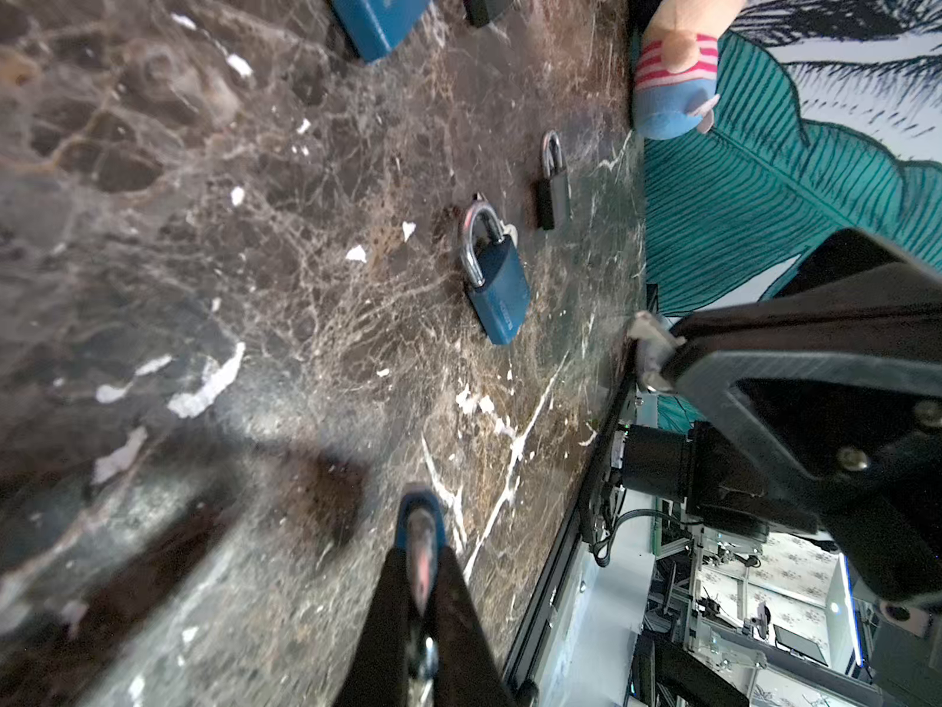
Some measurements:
the small blue padlock at pixel (498, 293) long side	64mm
the blue rectangular metal padlock at pixel (372, 35) depth	114mm
nearest pick (the small blue padlock at pixel (498, 293), the black padlock at pixel (553, 192))	The small blue padlock
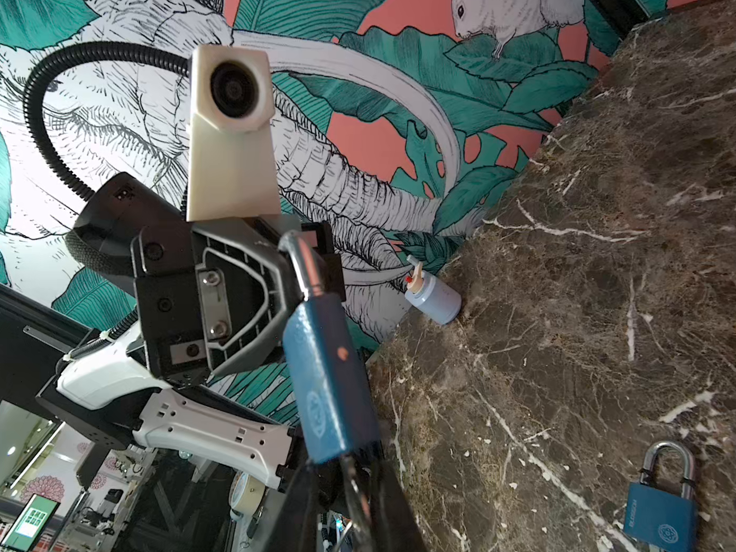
the blue padlock at pixel (660, 522) long side	72mm
the blue padlock at pixel (660, 522) depth	244mm
